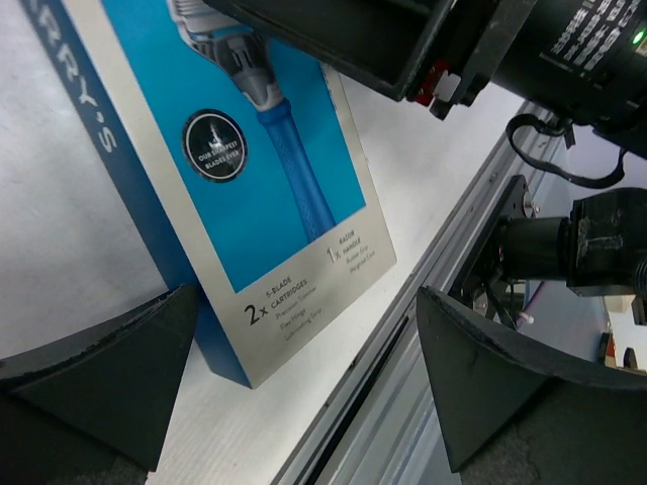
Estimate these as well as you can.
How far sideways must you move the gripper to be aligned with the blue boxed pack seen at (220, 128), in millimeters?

left: 35

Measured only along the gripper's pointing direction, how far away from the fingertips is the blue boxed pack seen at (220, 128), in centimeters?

5.1

